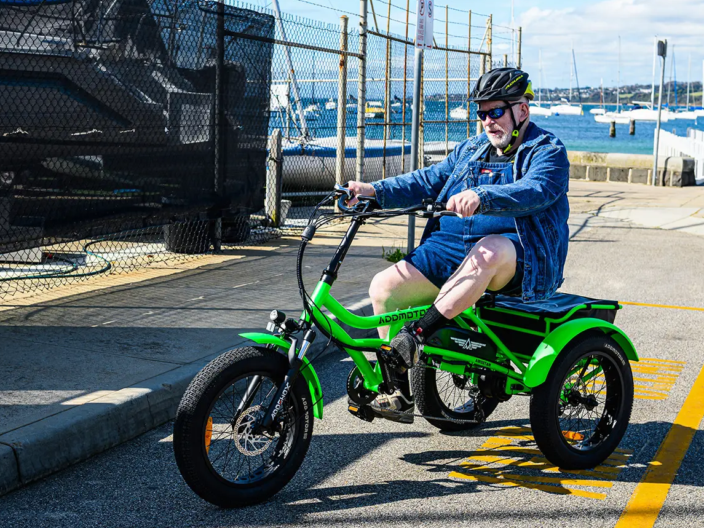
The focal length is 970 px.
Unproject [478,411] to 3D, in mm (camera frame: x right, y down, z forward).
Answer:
(605, 708, 4644)

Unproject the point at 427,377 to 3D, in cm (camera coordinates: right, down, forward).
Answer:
(34, 50, 431)

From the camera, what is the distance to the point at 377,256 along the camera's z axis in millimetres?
10117

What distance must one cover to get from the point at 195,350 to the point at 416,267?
6.31 ft

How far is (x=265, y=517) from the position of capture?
3.88 metres

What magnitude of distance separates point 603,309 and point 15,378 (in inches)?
120

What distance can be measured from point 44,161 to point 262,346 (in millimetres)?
3547

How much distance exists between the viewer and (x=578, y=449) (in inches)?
176

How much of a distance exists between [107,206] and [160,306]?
103cm

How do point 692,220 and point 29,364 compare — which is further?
point 692,220

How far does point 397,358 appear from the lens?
4230 mm

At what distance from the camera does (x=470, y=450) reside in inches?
187

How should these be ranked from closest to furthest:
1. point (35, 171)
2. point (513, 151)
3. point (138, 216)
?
point (513, 151), point (35, 171), point (138, 216)

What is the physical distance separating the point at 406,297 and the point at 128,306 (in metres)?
3.22

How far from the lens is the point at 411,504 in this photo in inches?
159

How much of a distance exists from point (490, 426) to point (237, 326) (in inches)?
85.3

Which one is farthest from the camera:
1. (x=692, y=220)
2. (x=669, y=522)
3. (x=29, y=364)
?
(x=692, y=220)

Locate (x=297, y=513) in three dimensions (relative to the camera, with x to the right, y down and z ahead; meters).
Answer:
(-0.22, 1.00, 3.93)

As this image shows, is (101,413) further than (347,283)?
No

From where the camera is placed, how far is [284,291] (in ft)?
25.7

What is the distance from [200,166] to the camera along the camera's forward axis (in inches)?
355

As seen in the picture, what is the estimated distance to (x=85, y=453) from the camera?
177 inches

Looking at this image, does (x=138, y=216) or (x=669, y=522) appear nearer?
(x=669, y=522)
